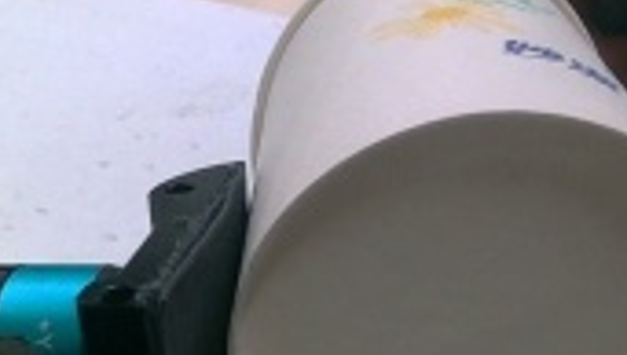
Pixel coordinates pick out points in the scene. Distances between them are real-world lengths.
From the spot at (x=595, y=115) to the spot at (x=533, y=265) it is 1.6 cm.
The spot at (x=225, y=294) is at a depth of 9.0 cm.
The depth of the spot at (x=390, y=265) is 7.9 cm.
The z-distance from the camera to the spot at (x=210, y=228) is 8.9 cm.
